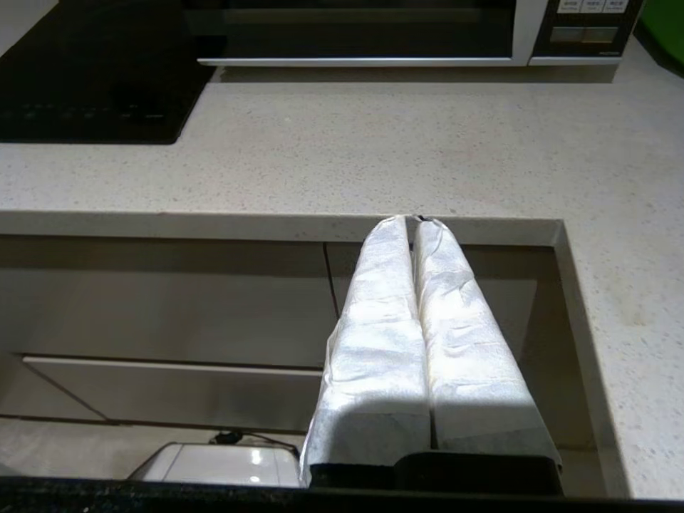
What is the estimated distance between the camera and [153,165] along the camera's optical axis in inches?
19.26

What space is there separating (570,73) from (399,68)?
0.201 meters

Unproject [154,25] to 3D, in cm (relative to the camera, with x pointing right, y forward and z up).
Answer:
(-27.1, 67.5, 33.6)

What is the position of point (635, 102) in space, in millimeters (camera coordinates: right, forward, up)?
(318, 479, 167)

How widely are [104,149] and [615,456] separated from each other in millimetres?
555

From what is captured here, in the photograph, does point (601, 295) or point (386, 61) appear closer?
point (601, 295)

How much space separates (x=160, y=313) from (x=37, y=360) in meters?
0.352

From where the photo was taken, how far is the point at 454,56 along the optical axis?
0.505 meters

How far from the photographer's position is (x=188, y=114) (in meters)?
0.530

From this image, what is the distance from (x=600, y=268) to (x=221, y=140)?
39.2 cm

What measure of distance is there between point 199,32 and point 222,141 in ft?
0.449

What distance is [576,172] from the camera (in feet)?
1.400

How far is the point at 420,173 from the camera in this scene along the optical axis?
0.437 m

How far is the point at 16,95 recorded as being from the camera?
1.985ft

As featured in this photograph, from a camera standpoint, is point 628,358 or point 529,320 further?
point 529,320

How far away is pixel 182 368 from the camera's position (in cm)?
78.3

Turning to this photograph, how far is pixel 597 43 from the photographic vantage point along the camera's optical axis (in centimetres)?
47.4

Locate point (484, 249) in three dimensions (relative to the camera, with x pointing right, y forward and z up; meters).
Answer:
(0.138, 0.441, 0.008)

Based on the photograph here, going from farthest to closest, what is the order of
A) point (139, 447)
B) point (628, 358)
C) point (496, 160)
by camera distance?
1. point (139, 447)
2. point (496, 160)
3. point (628, 358)

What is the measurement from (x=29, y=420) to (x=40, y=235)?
34.64 inches

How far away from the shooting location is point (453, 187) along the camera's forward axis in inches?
16.62

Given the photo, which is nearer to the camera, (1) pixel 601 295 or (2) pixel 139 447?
(1) pixel 601 295

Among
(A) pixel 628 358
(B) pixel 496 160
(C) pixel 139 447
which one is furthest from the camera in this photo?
(C) pixel 139 447
